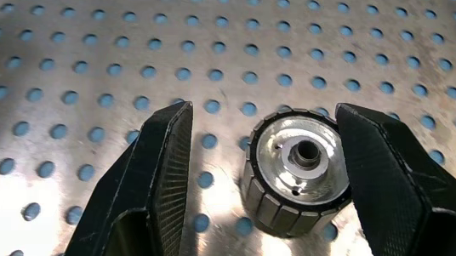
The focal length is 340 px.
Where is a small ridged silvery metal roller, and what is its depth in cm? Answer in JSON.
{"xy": [293, 182], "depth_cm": 10.6}
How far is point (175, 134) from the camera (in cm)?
8.2
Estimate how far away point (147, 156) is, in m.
0.071
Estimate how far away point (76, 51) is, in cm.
16.0
